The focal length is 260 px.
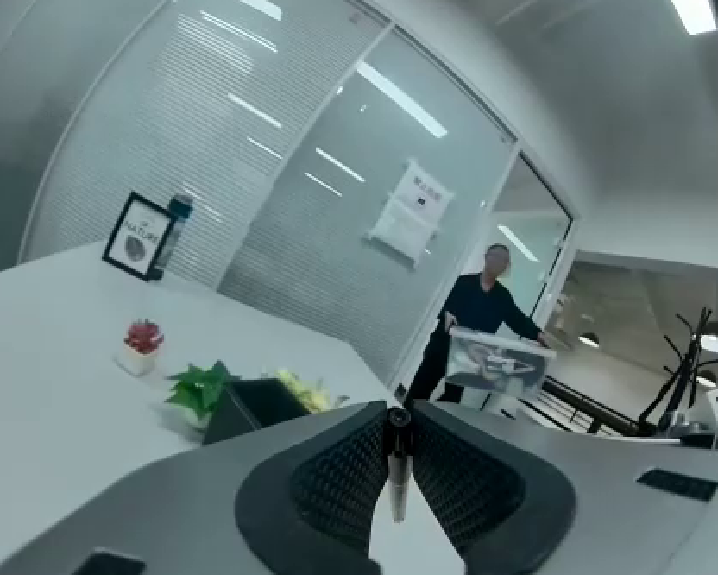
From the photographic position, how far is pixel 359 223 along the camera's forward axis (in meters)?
1.28

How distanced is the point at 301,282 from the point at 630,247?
2.41 meters

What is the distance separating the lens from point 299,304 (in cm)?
128.4

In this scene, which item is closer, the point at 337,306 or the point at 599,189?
the point at 337,306

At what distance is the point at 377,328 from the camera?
1.43 metres

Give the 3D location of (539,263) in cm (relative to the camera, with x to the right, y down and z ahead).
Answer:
(149.7, -19.0, 184.9)

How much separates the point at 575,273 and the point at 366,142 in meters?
4.63

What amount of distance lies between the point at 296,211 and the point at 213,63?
0.85 metres

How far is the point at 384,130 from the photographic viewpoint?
1216mm

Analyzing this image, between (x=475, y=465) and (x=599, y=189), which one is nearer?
(x=475, y=465)

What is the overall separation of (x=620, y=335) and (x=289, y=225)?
6237 mm

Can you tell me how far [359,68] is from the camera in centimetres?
111.1

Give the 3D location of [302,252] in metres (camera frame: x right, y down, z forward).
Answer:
(-0.270, -0.163, 1.241)

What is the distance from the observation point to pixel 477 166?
1.39 metres

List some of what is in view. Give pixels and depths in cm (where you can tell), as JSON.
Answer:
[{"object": "marker", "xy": [394, 465], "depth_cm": 10.0}, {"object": "pen holder", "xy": [247, 403]}]

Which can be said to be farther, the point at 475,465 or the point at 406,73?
the point at 406,73

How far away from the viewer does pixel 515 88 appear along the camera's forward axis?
1.39m

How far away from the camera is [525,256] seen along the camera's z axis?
1.81 meters
